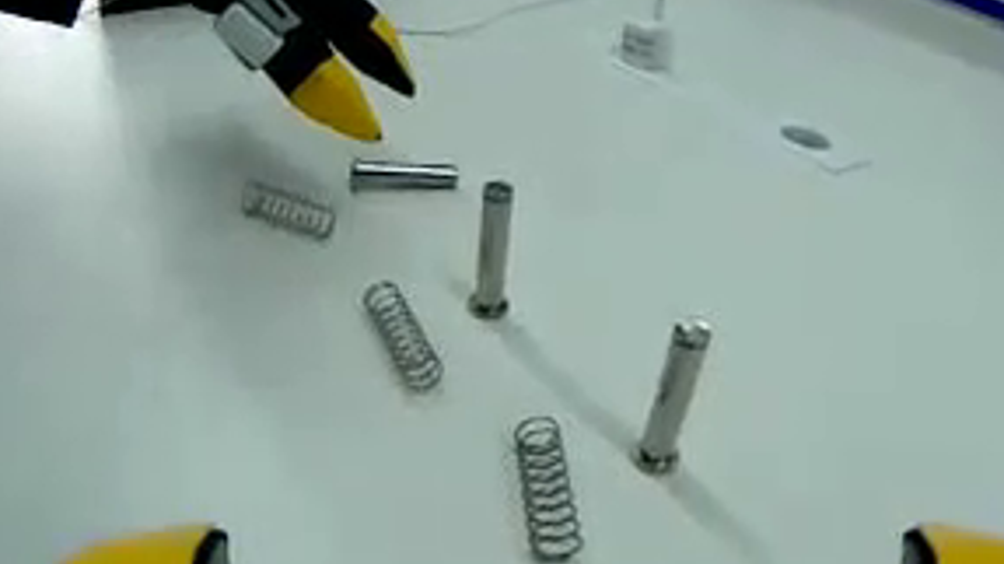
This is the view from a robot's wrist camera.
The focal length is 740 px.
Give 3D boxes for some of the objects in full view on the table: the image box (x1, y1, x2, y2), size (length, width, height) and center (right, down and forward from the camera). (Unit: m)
- silver metal pin: [637, 319, 714, 473], [0.012, 0.005, 0.056], [0.053, 0.041, 0.229] m

